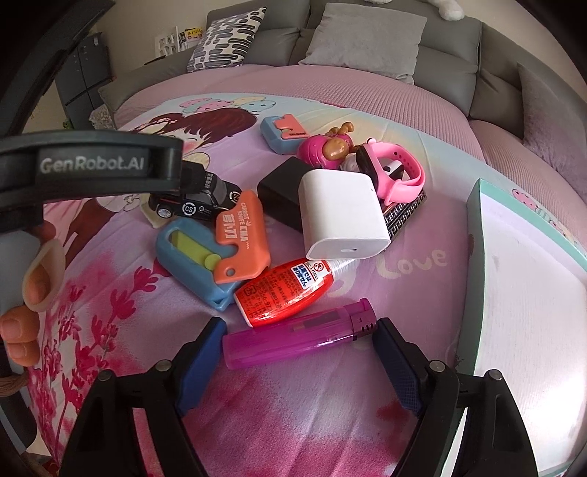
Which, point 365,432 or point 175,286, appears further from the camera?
point 175,286

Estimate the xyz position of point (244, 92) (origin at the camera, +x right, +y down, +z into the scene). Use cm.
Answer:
(-12.2, -38.1, 40.2)

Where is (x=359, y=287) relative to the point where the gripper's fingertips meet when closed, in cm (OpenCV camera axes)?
(3.5, -2.0, 0.0)

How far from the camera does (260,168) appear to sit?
193 millimetres

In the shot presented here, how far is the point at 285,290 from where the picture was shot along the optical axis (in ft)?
0.369

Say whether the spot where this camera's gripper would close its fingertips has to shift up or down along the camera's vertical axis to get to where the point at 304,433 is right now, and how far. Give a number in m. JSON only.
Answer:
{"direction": "down", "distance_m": 0.046}

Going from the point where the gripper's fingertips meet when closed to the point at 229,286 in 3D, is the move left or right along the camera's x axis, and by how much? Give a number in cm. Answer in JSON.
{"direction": "left", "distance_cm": 3.7}

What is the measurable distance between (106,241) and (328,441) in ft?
0.741

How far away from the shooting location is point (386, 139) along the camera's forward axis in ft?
0.743

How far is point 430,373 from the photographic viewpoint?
0.216 ft

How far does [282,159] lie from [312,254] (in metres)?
0.130

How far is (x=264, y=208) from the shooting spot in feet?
0.525

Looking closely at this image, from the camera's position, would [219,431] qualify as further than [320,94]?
No

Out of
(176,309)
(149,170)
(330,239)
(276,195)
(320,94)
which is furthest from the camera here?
(320,94)

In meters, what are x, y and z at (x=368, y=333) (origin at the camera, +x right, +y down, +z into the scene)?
(0.036, 0.038, 0.108)

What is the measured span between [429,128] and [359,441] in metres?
0.439

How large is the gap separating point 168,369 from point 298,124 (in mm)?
241

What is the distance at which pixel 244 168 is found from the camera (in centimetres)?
19.4

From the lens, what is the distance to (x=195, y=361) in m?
0.076

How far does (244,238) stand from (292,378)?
0.264 ft

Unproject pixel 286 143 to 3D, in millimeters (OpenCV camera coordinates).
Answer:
(-10, -110, 194)

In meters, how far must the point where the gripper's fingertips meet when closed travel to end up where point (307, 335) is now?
0.025

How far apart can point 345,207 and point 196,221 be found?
9.9 centimetres

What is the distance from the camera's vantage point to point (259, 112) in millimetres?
274

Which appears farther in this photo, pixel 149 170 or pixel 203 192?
pixel 203 192

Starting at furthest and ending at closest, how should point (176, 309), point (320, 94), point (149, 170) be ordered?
point (320, 94) > point (176, 309) > point (149, 170)

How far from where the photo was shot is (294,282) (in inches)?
4.51
